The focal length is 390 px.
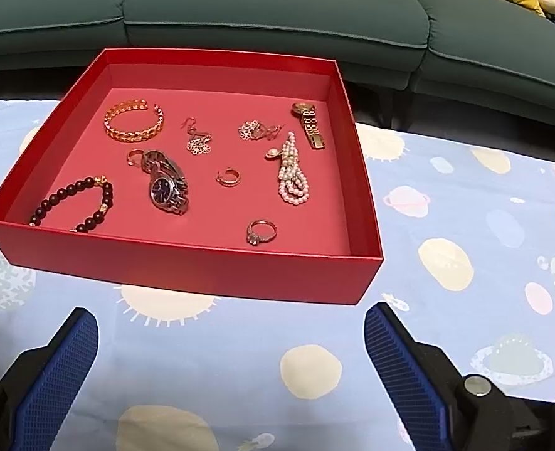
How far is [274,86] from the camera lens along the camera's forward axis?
375 mm

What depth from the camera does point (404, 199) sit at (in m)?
0.306

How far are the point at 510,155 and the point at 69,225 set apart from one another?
437 mm

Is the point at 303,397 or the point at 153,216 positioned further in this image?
the point at 153,216

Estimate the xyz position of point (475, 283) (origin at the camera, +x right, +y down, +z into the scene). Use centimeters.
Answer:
(14.8, 4.4, 25.8)

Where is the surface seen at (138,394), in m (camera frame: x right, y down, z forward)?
(-0.073, 0.093, 0.186)

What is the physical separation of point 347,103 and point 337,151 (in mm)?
45

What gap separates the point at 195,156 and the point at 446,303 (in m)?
0.227

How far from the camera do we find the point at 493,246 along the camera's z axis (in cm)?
28.4

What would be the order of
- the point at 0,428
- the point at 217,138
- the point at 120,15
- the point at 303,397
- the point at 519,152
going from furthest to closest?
the point at 519,152 → the point at 120,15 → the point at 217,138 → the point at 303,397 → the point at 0,428

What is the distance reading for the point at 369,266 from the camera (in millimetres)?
205

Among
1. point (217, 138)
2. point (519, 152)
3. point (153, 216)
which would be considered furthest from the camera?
point (519, 152)

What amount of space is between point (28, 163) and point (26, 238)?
0.071 metres

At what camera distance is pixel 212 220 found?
27.2cm

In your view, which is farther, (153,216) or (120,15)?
(120,15)

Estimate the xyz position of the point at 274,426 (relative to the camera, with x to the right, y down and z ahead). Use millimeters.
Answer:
(1, 106, 185)

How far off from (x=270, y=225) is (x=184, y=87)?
0.197 meters

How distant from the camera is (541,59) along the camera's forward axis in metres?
0.756

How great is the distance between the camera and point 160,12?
2.376 feet

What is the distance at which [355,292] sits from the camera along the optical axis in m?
0.226

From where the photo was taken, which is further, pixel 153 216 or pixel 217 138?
pixel 217 138

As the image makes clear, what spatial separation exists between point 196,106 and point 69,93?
126 millimetres

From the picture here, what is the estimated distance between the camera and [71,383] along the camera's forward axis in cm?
8.3
